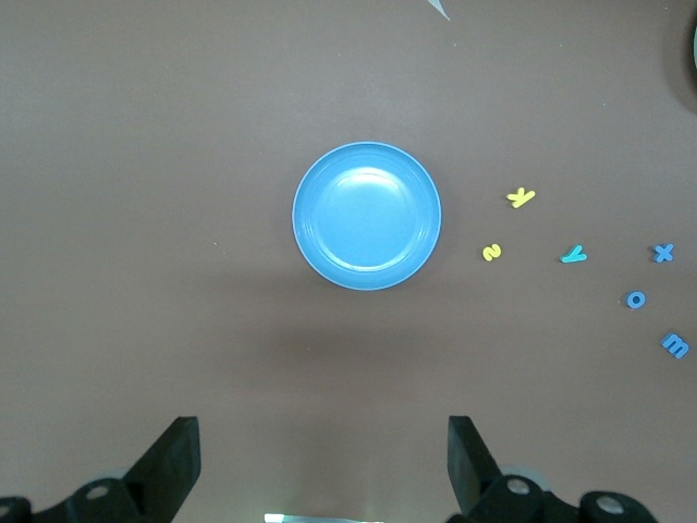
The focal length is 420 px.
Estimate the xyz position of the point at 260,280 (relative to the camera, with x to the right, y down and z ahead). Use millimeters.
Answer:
(-130, 20, 603)

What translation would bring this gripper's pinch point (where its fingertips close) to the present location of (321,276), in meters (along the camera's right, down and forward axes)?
(-0.032, -0.048, 0.437)

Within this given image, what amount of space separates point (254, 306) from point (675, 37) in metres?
0.66

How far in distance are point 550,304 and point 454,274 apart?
0.489 ft

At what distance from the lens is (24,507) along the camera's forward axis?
98 millimetres

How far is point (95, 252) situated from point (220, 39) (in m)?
0.34

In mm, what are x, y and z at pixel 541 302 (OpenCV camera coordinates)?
(275, 52, 608)

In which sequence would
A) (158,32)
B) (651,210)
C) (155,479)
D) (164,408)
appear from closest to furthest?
(155,479) → (158,32) → (651,210) → (164,408)

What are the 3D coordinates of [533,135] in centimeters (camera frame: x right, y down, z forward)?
(24.4, -17.6, 56.4)

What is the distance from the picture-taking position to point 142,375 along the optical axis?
63.1 cm

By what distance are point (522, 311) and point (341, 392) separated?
0.29 metres

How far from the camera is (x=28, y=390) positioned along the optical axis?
636 mm

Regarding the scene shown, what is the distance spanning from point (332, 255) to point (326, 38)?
0.928 feet

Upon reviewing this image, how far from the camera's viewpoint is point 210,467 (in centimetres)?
66.1

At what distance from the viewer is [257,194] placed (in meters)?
0.58

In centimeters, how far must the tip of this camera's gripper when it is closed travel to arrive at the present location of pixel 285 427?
52.5

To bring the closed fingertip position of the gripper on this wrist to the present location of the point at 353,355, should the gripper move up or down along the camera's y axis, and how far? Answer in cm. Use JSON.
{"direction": "down", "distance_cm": 7.0}

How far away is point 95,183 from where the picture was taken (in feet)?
1.89

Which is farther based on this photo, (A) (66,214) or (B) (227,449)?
(B) (227,449)

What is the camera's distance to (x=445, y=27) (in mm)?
538

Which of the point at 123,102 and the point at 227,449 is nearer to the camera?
the point at 123,102

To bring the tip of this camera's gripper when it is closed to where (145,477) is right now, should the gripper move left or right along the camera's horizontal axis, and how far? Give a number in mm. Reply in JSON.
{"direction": "left", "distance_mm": 46}

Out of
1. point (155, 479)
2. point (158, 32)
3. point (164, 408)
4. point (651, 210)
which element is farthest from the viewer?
point (164, 408)

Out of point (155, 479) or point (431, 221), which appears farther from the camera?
point (431, 221)

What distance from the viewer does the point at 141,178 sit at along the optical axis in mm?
576

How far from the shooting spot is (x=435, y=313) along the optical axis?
24.07 inches

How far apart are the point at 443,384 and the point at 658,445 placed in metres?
0.35
